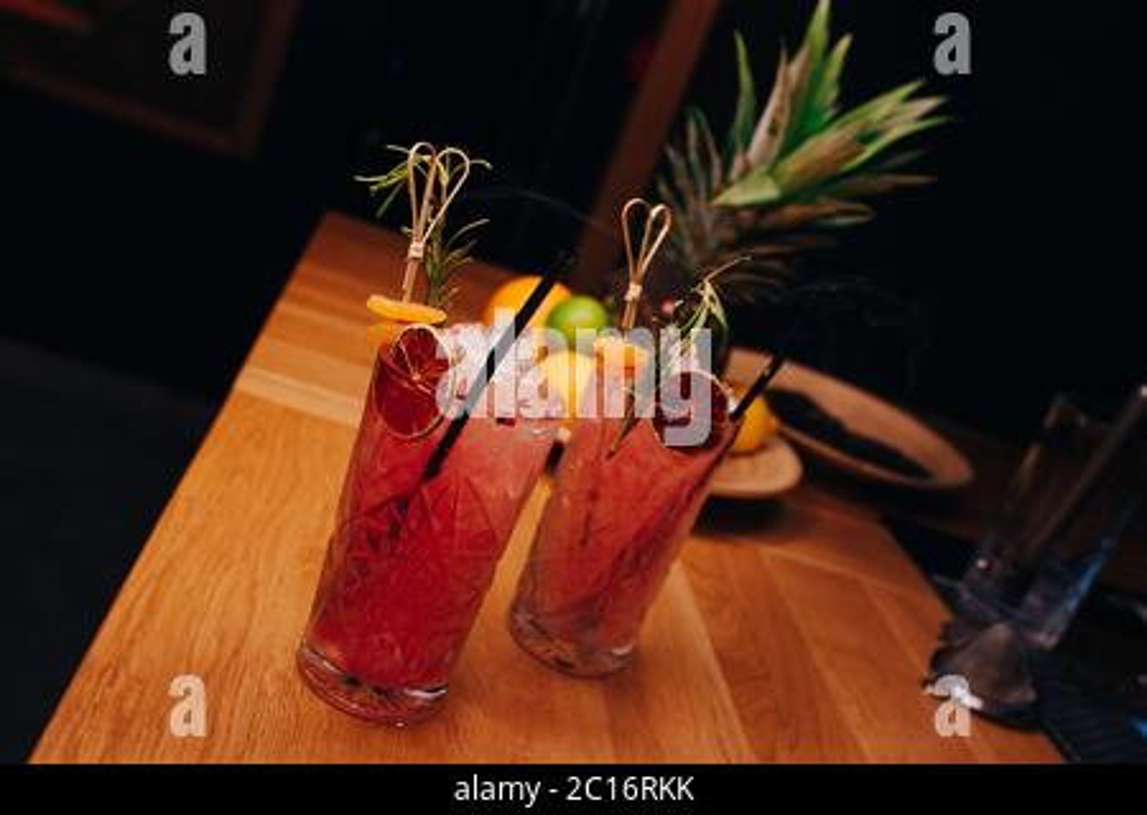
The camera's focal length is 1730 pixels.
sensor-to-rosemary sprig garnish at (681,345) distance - 643 millimetres
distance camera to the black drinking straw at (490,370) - 581 millimetres
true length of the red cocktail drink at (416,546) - 149 millimetres
